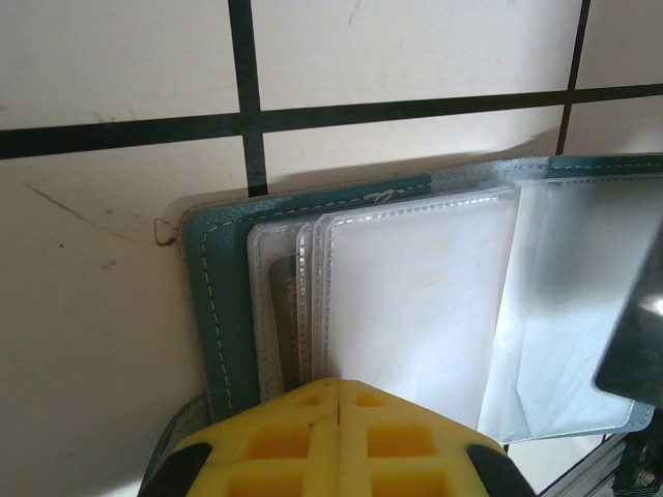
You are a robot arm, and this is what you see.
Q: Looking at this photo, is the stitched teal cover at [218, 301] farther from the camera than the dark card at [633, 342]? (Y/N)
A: N.
